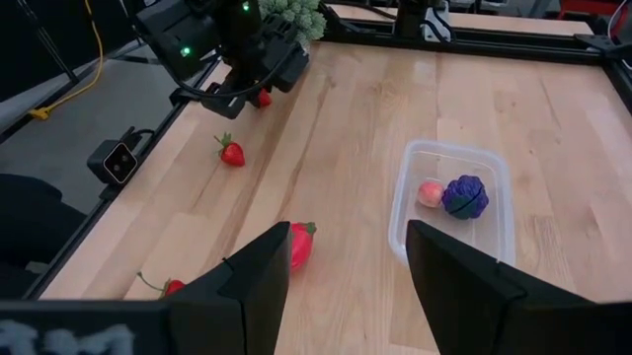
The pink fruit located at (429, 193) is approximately 2.9 centimetres in width.
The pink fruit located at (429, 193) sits 38.8 centimetres from the camera.
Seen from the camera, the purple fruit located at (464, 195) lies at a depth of 36.3 centimetres.
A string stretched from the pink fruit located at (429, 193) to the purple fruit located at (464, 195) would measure 4.1 centimetres.
